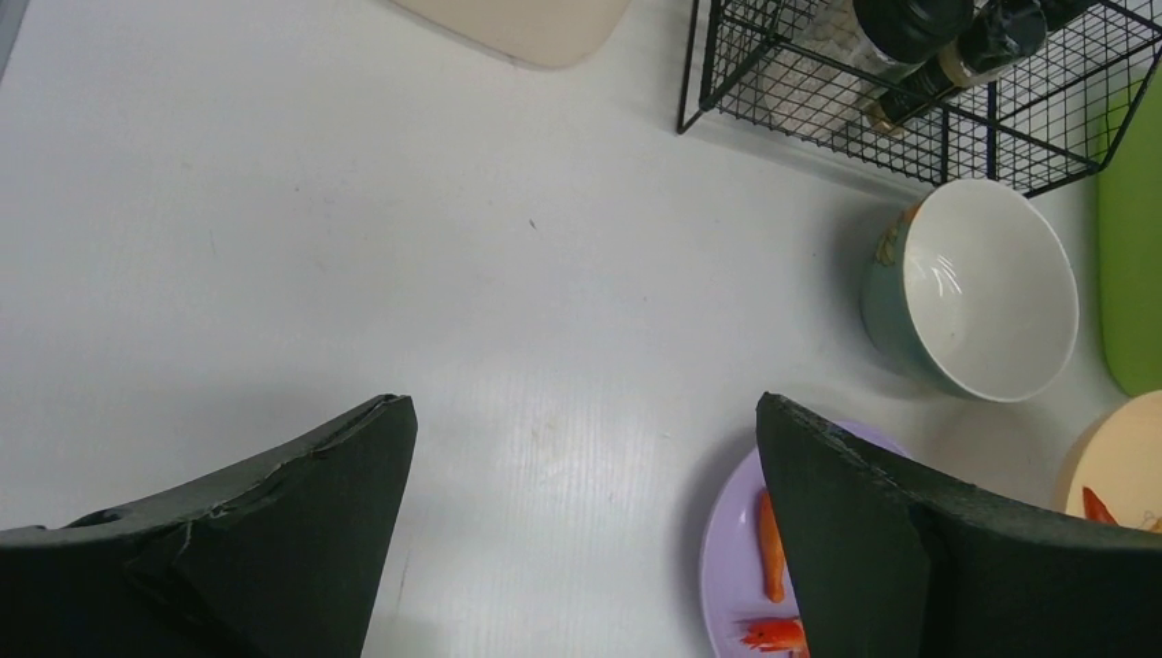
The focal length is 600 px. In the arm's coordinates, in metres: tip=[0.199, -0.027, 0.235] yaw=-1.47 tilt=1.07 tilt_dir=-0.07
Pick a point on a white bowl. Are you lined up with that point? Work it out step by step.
White bowl: pixel (980, 288)
Spot straight below the gripper: (478, 424)
Offset right in the image: about 0.378 m
Offset up in the image: about 0.107 m
Image right, in the arm's axes = (cos(yaw), sin(yaw)) = (cos(-1.47), sin(-1.47)) = (0.101, -0.995)
Image up, in the arm's axes = (-sin(yaw), cos(yaw)) = (0.995, 0.101)
Move = offset right * image right + offset up * image up = 0.378 * (0.101, -0.995) + 0.107 * (0.995, 0.101) = (0.145, -0.365) m
Goal = tip + move = (0.199, -0.027) + (0.145, -0.365) = (0.344, -0.392) m
Length of the move = sqrt(0.145^2 + (-0.365)^2) = 0.393 m
Lined up (within 0.02 m)? 0.393 >= 0.02, so no
